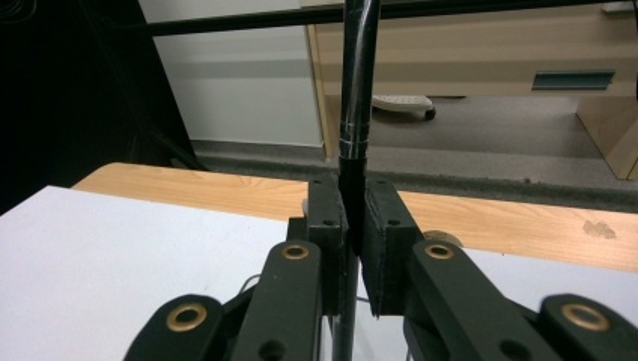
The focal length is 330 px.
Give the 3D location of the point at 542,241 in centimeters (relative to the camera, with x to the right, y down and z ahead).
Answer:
(21.7, 5.8, 31.2)

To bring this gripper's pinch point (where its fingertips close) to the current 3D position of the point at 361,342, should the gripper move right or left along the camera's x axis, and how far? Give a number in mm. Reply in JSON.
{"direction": "right", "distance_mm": 23}

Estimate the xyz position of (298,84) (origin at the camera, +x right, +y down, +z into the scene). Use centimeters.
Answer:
(-8.0, -40.6, 137.5)

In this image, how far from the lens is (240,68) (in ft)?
4.602

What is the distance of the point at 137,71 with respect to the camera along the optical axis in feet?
4.251

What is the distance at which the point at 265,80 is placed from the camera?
1.403 m

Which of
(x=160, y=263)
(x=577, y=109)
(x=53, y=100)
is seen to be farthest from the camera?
(x=577, y=109)

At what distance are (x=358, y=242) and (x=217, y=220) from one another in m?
0.302

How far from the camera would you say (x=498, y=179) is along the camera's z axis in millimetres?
1295

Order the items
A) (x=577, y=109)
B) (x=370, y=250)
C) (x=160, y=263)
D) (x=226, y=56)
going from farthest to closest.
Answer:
(x=577, y=109), (x=226, y=56), (x=160, y=263), (x=370, y=250)

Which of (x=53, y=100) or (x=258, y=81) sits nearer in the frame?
(x=53, y=100)

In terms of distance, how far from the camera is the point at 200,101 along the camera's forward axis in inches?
61.62

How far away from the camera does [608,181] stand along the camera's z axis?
1.213m

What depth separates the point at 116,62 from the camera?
4.024 ft

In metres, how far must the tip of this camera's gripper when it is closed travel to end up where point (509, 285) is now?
0.219

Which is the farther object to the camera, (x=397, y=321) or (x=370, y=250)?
(x=397, y=321)

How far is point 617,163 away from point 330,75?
3.769 ft

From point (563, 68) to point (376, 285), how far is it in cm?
131.6

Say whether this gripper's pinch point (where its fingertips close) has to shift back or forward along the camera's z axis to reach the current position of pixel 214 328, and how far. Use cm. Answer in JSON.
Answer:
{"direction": "back", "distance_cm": 5.9}

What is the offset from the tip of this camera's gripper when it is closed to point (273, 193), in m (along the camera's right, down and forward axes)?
(-0.067, 0.007, 0.318)

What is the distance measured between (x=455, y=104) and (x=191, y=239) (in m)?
1.843

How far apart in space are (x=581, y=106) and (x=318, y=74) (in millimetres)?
1256

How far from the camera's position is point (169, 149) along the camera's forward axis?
1478mm

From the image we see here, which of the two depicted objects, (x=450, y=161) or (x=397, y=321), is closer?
(x=397, y=321)

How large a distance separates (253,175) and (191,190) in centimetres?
108.0

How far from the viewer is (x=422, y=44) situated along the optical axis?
3.852 feet

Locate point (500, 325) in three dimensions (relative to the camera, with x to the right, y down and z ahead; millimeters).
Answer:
(28, 22, 50)
